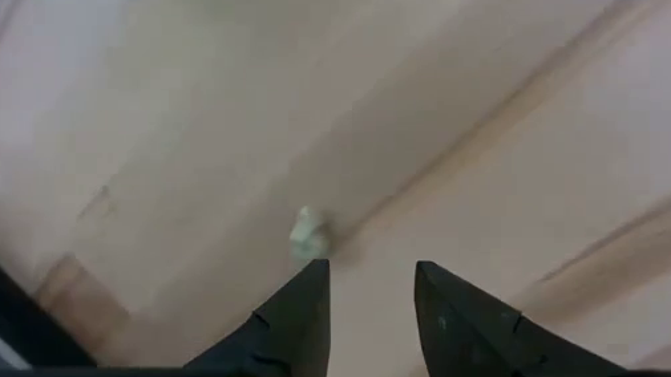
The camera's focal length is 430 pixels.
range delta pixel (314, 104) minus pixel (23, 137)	-2.5 cm
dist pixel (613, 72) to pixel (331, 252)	10.7 cm
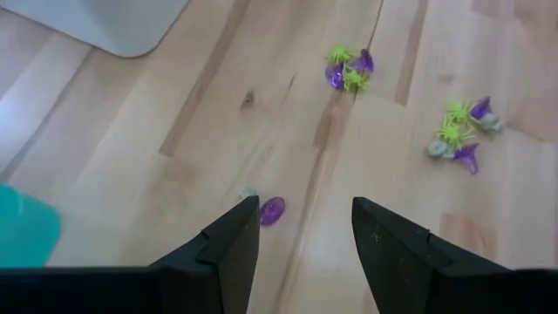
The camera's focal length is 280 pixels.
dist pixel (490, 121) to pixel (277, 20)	20.5 cm
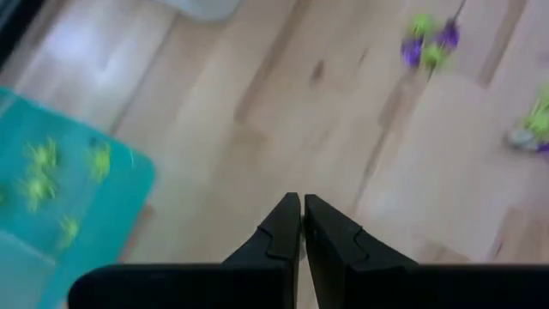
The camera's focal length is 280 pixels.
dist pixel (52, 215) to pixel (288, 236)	25.6 cm
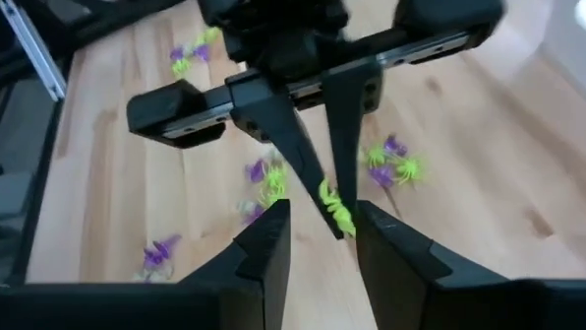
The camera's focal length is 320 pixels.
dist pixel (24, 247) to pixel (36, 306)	41.8 cm
